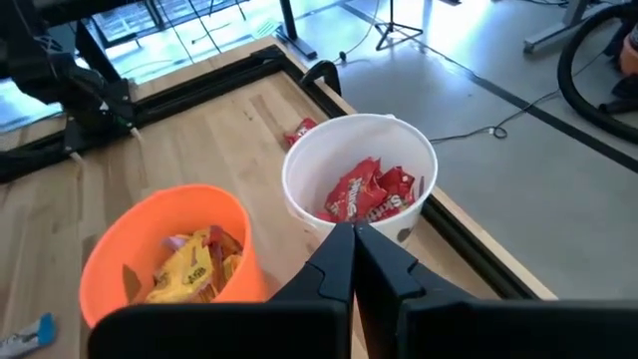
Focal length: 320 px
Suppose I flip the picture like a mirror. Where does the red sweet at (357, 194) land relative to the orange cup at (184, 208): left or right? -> left
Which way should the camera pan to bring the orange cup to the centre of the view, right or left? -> left
